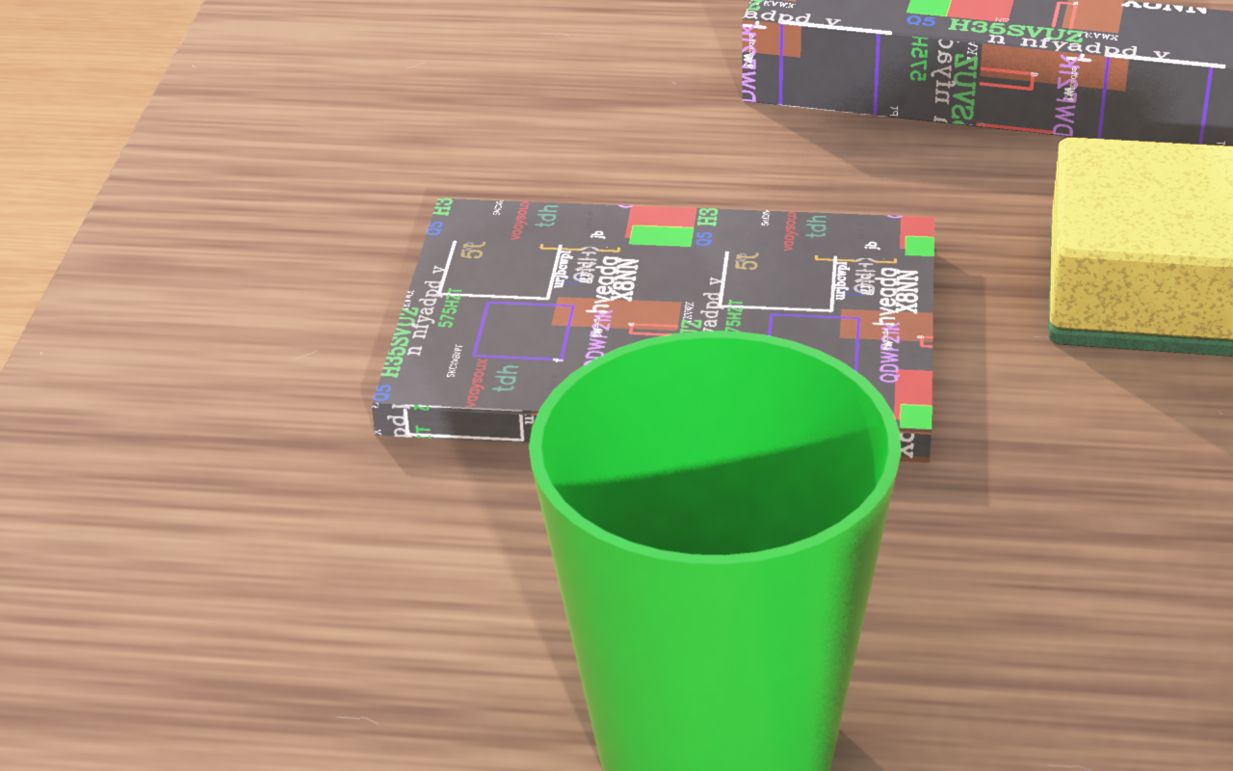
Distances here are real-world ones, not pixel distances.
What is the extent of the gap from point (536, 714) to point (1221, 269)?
27.5cm

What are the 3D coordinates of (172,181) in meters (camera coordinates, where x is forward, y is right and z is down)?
(0.885, -0.169, -0.077)

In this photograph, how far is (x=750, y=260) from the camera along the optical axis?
2.654 ft

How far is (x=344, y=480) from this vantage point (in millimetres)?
740

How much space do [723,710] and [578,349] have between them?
8.53 inches

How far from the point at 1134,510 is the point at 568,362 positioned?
187 millimetres

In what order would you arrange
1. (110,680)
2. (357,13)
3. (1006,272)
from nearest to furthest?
(110,680)
(1006,272)
(357,13)

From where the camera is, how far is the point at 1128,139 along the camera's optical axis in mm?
885

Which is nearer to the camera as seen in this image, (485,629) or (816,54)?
(485,629)

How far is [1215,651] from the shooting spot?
2.189ft

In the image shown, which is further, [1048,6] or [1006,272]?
[1048,6]

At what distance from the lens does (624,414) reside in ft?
2.016

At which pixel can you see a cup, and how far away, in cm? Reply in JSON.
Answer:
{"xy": [715, 487], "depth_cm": 63.4}

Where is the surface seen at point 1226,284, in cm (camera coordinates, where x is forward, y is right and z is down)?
(76.0, 19.9, -3.3)

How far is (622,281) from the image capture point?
801 mm

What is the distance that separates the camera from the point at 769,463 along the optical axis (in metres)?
0.626

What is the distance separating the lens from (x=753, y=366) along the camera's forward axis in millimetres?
613

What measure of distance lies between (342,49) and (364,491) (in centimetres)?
28.7
